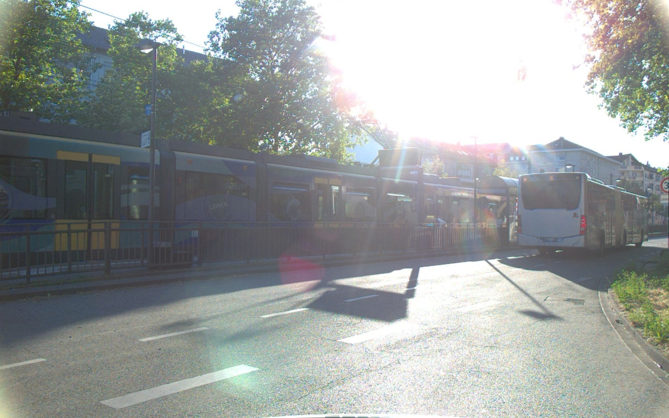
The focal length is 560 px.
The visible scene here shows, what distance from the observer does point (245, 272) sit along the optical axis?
40.8 feet

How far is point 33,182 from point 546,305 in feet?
34.2

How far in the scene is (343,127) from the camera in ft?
135

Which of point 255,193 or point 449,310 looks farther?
point 255,193

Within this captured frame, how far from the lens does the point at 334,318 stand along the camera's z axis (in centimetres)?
796

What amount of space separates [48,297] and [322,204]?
37.5 feet

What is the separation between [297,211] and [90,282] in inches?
359

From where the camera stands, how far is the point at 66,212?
12.5 meters

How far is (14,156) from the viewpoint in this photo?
38.0 feet

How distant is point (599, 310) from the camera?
30.5 ft

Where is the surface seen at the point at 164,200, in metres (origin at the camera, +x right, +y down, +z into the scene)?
(-4.53, -0.14, 14.56)

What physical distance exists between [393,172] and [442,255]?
515 centimetres

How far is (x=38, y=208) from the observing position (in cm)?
1196

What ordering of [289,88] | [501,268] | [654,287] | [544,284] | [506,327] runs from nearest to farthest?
[506,327] < [654,287] < [544,284] < [501,268] < [289,88]

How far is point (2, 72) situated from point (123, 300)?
23133 mm

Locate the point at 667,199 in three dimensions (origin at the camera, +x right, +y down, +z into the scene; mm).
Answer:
(12135, -204, 20864)

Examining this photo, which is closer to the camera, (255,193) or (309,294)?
(309,294)

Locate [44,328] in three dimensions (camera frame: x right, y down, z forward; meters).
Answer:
(-3.68, 1.46, 7.00)

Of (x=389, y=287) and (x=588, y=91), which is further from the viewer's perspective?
(x=588, y=91)

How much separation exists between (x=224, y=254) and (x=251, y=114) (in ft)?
99.6

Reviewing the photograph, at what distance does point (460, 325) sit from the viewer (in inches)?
302

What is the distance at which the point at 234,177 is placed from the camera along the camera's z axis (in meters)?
16.4

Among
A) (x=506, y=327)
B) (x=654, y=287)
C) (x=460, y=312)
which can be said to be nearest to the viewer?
(x=506, y=327)
